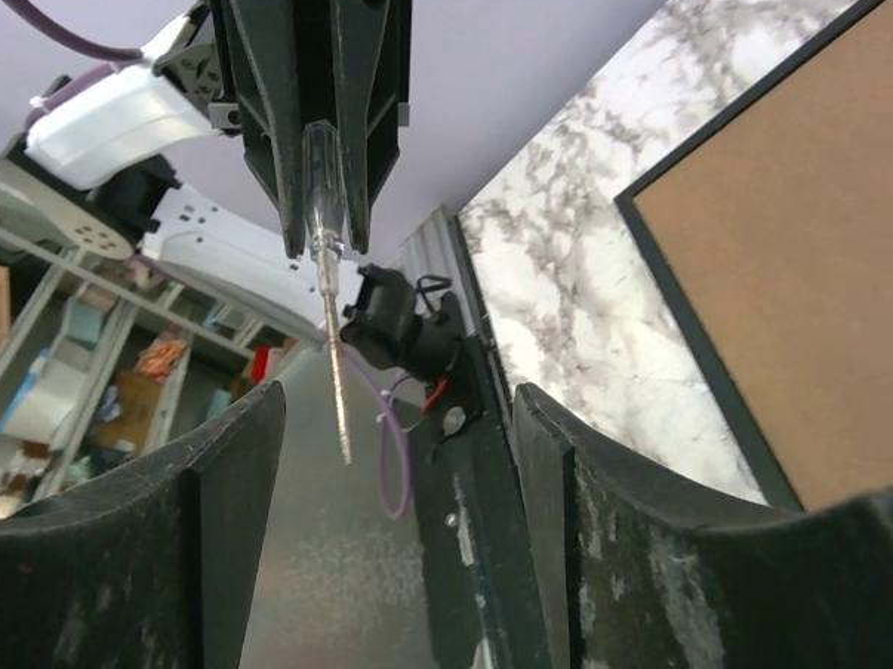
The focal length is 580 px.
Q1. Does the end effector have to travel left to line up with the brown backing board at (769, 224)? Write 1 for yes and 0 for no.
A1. 0

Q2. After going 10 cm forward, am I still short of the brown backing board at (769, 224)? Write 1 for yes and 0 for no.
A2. 1

